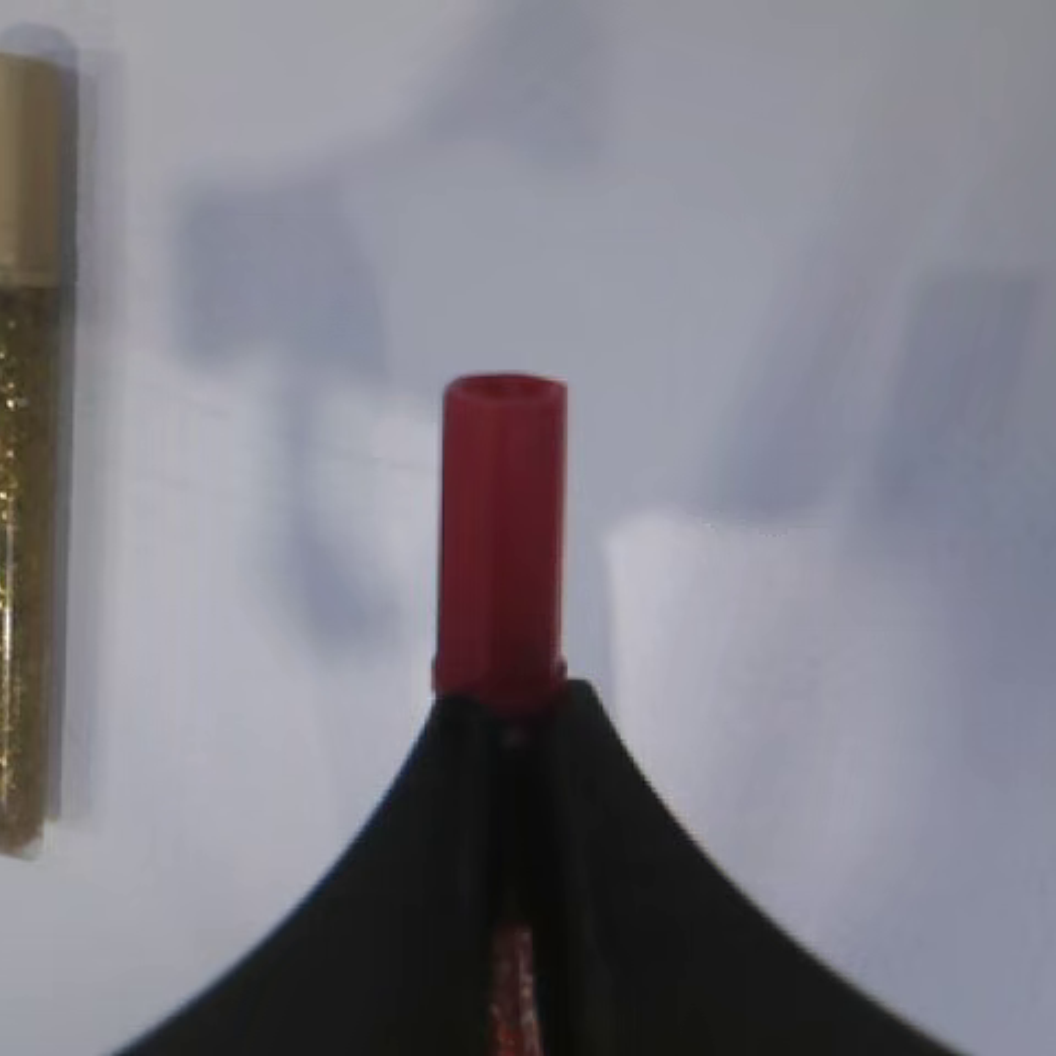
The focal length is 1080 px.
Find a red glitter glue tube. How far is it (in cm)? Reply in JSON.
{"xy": [507, 535], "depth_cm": 9.9}
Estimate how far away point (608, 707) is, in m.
0.179
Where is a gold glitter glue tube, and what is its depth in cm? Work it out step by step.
Location: (3, 562)
Edge pixels: (0, 852), (14, 58)
Span in pixels = sqrt((14 - 0)^2 + (852 - 58)^2) = 794 px
True span: about 12.8 cm
Distance = focal length * true span / span in pixels = 1080 * 12.8 / 794 = 17.4 cm
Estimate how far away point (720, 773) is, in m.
0.180
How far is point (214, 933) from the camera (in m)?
0.198
